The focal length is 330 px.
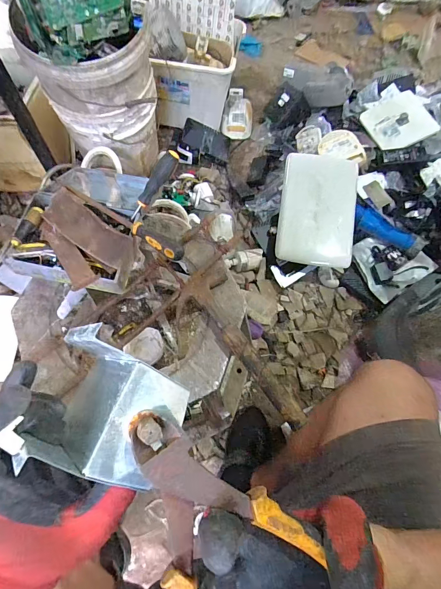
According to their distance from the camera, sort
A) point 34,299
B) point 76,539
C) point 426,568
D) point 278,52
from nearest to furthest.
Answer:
point 76,539, point 426,568, point 34,299, point 278,52

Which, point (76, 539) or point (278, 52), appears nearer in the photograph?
point (76, 539)

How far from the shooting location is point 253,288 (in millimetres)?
1008

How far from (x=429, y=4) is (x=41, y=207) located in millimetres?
2017

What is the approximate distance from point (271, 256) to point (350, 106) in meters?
0.716

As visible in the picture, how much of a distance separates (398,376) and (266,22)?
1.806 metres

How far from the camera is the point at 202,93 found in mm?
1137

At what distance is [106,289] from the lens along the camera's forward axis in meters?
0.593

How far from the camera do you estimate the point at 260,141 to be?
4.134ft

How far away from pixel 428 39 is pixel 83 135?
1.441 meters

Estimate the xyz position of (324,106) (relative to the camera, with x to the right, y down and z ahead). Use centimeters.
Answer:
(37.9, -68.3, 120.9)

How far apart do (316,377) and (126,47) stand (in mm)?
920

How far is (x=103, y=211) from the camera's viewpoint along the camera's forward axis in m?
0.621

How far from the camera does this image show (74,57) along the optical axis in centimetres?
70.4

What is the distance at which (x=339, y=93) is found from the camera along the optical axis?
118.8 cm

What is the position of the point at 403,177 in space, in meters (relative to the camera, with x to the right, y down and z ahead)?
(0.551, -0.350, 1.001)

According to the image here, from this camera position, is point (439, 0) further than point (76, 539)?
Yes

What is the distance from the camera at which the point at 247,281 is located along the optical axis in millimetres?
1015

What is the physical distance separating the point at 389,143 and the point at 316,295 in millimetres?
524

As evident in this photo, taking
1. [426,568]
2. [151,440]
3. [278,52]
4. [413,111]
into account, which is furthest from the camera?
[278,52]

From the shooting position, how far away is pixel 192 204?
106.7cm

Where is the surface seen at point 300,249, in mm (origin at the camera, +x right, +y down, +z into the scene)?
(234, -133, 979)

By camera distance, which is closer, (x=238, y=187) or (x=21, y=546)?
(x=21, y=546)
